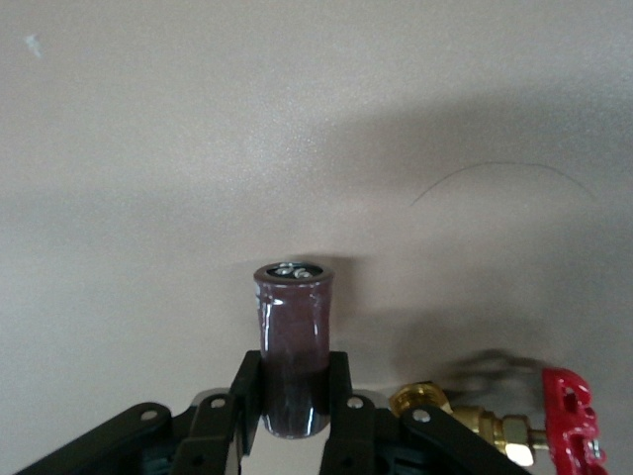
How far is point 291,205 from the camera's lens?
0.16m

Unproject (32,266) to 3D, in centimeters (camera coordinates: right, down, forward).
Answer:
(-15.3, 1.3, 20.2)

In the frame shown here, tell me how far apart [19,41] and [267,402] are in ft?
0.63

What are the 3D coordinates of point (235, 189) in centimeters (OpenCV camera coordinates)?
(-3.7, -2.3, 16.8)

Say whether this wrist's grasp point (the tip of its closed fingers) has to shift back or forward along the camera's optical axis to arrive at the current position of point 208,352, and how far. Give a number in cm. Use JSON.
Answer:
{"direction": "forward", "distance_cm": 2.7}

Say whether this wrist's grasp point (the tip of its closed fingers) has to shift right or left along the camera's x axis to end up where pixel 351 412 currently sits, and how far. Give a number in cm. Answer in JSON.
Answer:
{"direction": "right", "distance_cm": 2.0}

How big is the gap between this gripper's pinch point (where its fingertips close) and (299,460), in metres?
0.06

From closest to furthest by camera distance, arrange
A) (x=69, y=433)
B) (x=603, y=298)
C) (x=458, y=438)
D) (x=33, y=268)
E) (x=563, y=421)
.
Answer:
(x=458, y=438) → (x=563, y=421) → (x=603, y=298) → (x=33, y=268) → (x=69, y=433)

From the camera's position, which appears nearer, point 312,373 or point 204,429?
point 204,429

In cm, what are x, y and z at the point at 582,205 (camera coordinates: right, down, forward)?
(9.7, -1.3, 14.1)

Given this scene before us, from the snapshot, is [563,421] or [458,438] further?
[563,421]

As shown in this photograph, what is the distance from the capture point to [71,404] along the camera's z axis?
220mm

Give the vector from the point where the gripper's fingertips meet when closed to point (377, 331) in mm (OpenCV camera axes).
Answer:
(36, -23, 5)

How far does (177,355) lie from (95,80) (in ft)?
0.45

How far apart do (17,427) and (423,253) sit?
26.5 centimetres

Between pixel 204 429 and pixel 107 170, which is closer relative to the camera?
pixel 204 429

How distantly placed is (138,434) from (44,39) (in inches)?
6.87

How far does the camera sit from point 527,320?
0.15 m

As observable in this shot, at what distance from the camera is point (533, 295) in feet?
0.50

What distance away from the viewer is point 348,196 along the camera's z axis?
0.518 feet

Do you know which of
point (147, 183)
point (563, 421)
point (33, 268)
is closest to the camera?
point (563, 421)

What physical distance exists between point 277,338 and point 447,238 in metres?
0.08

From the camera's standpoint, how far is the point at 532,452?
0.13 metres

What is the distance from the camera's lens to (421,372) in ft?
0.56

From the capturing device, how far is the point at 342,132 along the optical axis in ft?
0.50

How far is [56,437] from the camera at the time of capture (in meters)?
0.23

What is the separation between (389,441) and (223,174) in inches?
4.78
